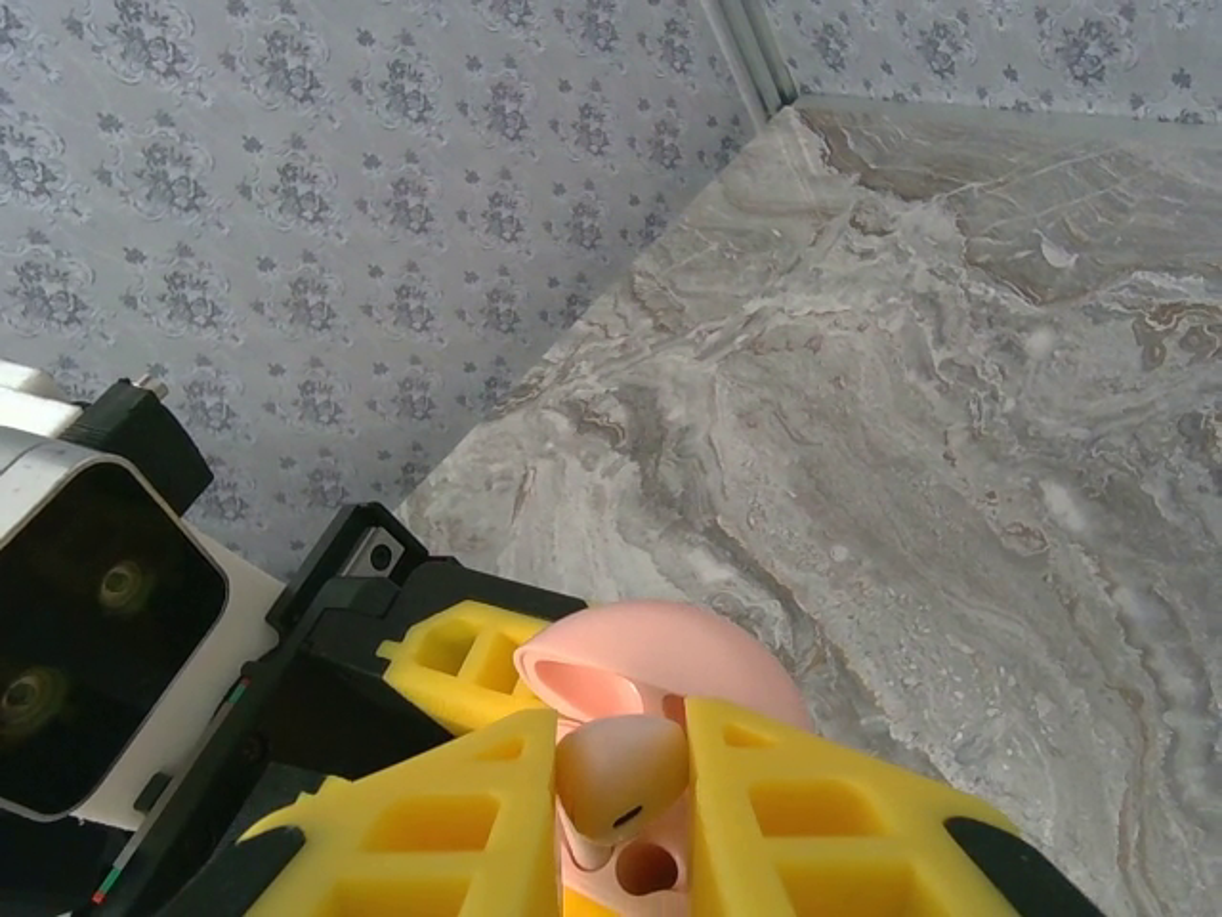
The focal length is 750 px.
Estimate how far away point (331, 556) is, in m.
0.168
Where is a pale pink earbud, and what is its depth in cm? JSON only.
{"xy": [615, 772], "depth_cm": 8.1}
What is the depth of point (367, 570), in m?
0.170
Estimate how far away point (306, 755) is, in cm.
14.3
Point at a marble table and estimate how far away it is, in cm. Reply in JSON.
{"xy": [955, 476], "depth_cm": 41.4}
